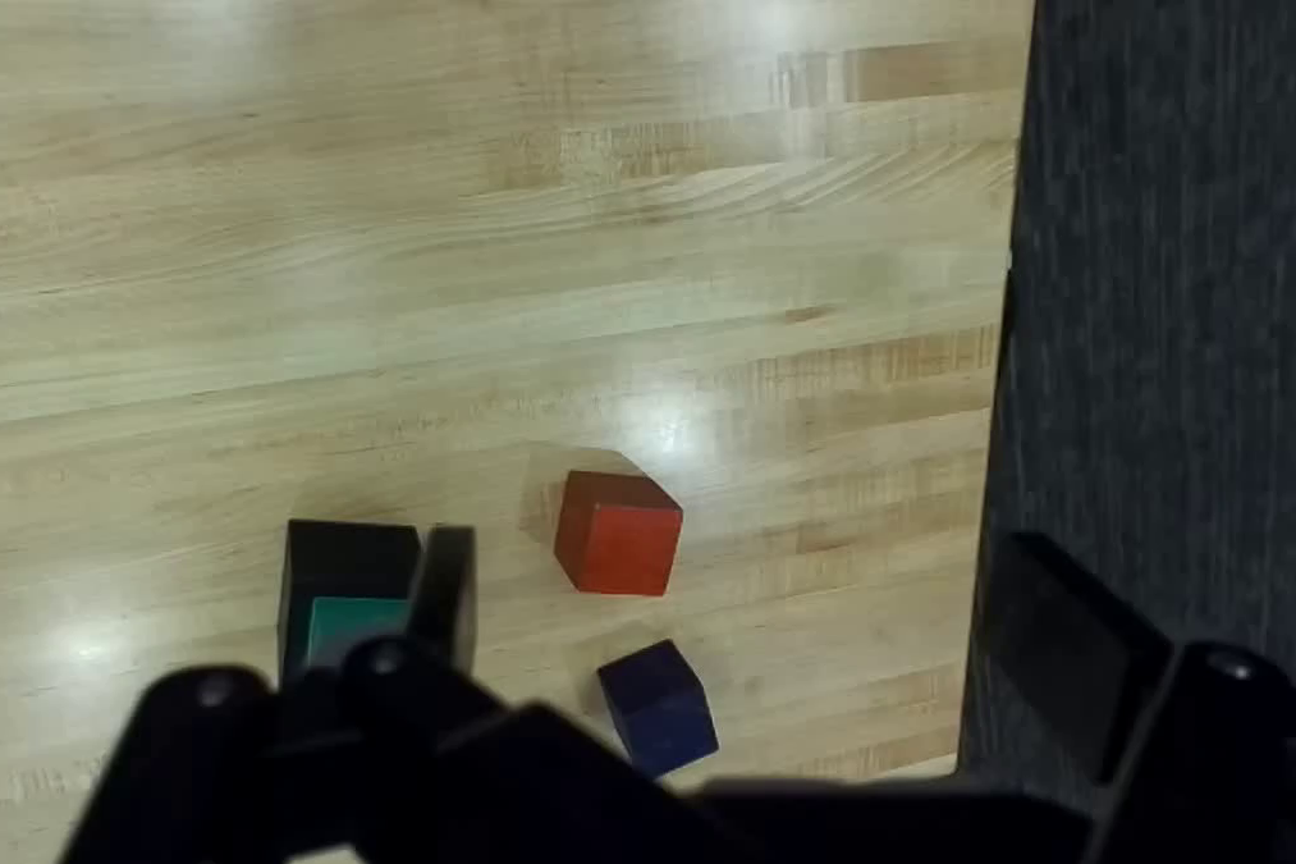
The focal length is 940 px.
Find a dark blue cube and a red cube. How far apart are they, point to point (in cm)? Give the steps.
Dark blue cube: pixel (648, 680), depth ≈ 55.0 cm
Red cube: pixel (619, 513), depth ≈ 47.7 cm
Offset across the image ≈ 10.4 cm
Depth offset = 55.0 − 47.7 = 7.3 cm
Distance = √(offset across the image² + depth offset²) = √(10.4² + 7.3²) = 12.7 cm
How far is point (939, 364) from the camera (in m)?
0.560
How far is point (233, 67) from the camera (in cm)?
40.9
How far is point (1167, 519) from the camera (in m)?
2.111
